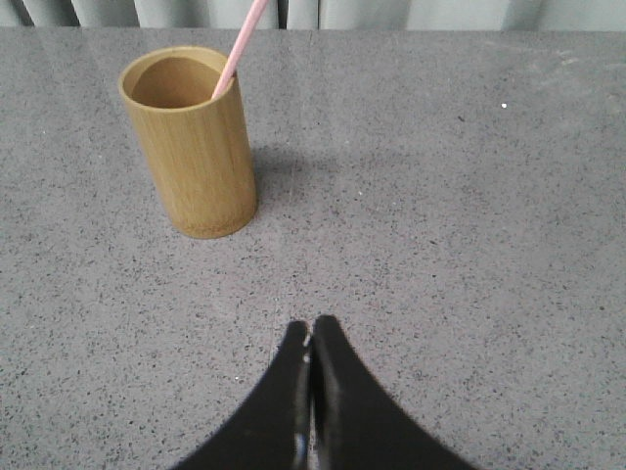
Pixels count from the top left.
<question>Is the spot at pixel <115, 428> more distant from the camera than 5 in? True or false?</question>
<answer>true</answer>
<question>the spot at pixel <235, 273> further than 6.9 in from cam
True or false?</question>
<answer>true</answer>
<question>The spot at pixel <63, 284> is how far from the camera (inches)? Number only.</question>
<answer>14.6</answer>
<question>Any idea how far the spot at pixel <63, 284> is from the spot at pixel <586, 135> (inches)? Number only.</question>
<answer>19.4</answer>
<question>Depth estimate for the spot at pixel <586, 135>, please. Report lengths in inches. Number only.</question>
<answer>18.9</answer>
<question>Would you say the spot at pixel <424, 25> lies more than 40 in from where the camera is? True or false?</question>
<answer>false</answer>
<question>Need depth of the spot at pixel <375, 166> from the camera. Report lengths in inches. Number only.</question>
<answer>17.9</answer>
